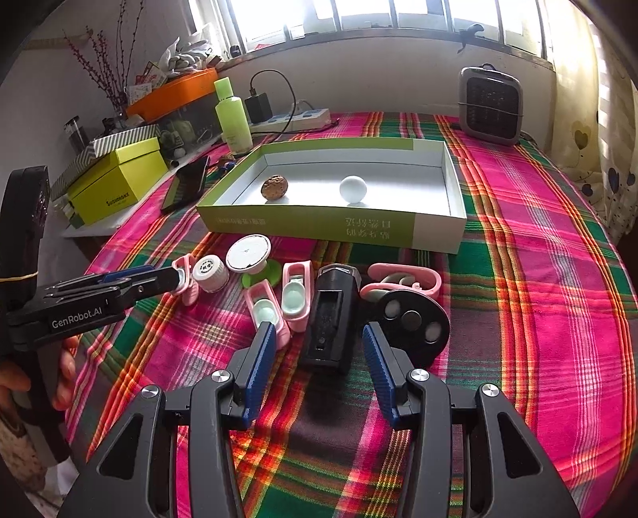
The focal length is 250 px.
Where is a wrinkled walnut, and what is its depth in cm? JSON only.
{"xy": [274, 186], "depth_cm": 24.2}
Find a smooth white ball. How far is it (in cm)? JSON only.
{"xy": [353, 189], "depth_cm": 21.7}
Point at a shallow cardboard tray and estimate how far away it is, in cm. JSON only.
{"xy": [319, 227], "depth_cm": 19.3}
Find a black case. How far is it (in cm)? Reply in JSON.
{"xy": [331, 323], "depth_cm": 13.0}
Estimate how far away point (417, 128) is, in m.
0.366
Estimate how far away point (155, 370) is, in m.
0.147
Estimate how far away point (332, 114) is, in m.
0.501
